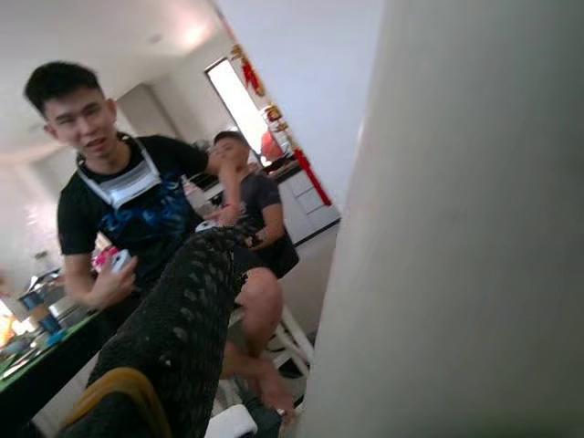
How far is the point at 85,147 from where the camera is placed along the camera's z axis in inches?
39.22

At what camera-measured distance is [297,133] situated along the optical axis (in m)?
1.207

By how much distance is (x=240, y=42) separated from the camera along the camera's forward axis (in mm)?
1139

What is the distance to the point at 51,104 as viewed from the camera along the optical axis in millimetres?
925

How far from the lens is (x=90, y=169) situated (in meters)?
1.132

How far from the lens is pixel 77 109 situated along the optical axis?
947 mm

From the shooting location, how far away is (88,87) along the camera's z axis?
0.963 metres
